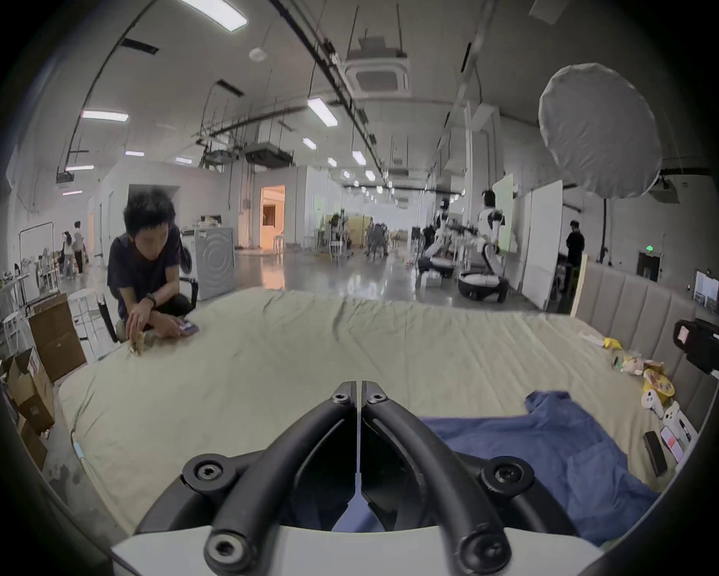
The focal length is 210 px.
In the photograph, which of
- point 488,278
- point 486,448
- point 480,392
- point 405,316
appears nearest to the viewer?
point 486,448

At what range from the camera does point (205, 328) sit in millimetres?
612

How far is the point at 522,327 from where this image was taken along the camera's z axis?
0.774 meters

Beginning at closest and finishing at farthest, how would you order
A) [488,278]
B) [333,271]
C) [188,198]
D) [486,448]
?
[486,448] < [488,278] < [333,271] < [188,198]

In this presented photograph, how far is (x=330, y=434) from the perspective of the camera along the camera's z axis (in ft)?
0.229

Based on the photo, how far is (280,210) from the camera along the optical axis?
6.767 m

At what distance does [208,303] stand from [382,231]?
499.8 cm

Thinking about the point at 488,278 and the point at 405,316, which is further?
the point at 488,278

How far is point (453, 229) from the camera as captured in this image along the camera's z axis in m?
3.071

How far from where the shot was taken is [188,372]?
1.274ft

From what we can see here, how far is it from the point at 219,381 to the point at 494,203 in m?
3.334

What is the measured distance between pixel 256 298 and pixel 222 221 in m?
7.225

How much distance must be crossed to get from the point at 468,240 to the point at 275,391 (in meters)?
3.241

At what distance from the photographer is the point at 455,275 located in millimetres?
3945

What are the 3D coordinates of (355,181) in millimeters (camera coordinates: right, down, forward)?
(-145, -3764, 7077)

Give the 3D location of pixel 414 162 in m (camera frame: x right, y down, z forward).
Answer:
(1.984, -4.545, 6.801)

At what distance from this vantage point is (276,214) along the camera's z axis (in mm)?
6810

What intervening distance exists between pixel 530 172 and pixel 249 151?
8.778m

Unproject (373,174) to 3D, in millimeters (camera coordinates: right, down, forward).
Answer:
(491, -3953, 6871)

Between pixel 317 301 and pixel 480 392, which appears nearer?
pixel 480 392

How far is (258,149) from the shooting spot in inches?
205.83

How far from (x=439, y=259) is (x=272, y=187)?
6.037 metres

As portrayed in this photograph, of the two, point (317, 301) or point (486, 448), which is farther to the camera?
point (317, 301)
